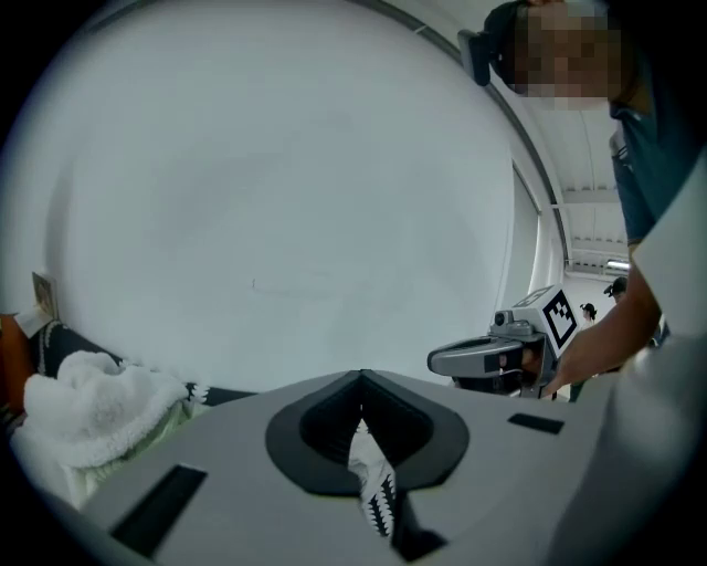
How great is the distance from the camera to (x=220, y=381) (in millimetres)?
329

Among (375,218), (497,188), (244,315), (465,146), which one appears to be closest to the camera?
(244,315)

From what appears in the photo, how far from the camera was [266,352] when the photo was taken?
1.232 feet

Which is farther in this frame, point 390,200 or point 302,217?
point 390,200

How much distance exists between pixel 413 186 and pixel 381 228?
0.190 m

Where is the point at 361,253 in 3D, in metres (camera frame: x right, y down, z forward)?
(0.009, -0.085, 0.437)

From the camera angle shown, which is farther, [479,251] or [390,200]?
[479,251]

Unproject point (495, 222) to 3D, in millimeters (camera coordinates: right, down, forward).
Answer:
(680, -314, 663)

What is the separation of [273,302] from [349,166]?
1.316 feet

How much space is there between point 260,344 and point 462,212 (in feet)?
2.639

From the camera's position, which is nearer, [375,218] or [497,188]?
[375,218]

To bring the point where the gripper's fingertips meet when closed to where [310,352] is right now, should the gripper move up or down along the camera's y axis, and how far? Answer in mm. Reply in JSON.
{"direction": "down", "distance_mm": 125}

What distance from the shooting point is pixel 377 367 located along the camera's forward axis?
51.2cm

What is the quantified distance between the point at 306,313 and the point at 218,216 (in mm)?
314

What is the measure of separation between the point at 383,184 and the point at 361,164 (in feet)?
0.274

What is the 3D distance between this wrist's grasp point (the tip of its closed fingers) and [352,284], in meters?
0.337

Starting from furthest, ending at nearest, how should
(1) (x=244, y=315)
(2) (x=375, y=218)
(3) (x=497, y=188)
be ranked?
(3) (x=497, y=188), (2) (x=375, y=218), (1) (x=244, y=315)

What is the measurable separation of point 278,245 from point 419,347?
21.98 inches

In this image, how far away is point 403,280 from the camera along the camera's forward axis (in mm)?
499

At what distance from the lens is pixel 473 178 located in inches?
22.44

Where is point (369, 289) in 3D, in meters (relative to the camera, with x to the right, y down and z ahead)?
(0.030, 0.009, 0.460)

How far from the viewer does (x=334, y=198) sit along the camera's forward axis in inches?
15.31

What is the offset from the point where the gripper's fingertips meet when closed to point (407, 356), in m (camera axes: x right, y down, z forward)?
(0.164, 0.199, 0.445)

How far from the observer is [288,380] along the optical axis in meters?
0.406

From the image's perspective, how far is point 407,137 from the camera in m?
0.433

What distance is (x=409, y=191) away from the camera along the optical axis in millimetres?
464

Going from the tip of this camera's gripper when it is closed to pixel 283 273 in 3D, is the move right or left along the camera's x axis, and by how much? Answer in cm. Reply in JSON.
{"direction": "left", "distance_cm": 18.5}
